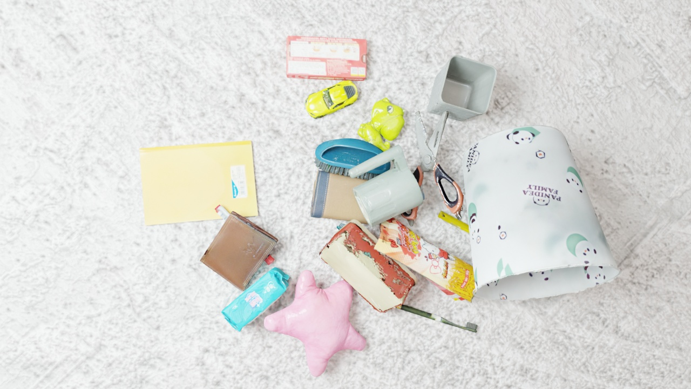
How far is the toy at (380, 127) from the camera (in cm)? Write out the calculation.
Edge pixels: (395, 104), (370, 143)
Physical span parallel to the image plane ≈ 8.8 cm
Apparent span = √((395 - 370)² + (143 - 104)²) = 46 px
Focal length ≈ 500 px
Distance = focal length × physical span / apparent span = 500 × 8.8 / 46 = 95.7 cm
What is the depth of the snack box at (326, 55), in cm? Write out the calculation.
Edge pixels: (286, 56), (366, 59)
Physical span parallel to the image plane ≈ 15.4 cm
Apparent span = √((366 - 286)² + (59 - 56)²) = 80 px
Distance = focal length × physical span / apparent span = 500 × 15.4 / 80 = 96.2 cm
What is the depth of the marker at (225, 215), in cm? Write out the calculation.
Edge pixels: (216, 206), (272, 263)
Physical span parallel to the image plane ≈ 14.8 cm
Apparent span = √((272 - 216)² + (263 - 206)²) = 80 px
Distance = focal length × physical span / apparent span = 500 × 14.8 / 80 = 92.5 cm
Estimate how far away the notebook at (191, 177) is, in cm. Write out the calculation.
Edge pixels: (142, 187), (255, 177)
Physical span parallel to the image plane ≈ 21.1 cm
Apparent span = √((255 - 142)² + (187 - 177)²) = 113 px
Distance = focal length × physical span / apparent span = 500 × 21.1 / 113 = 93.4 cm
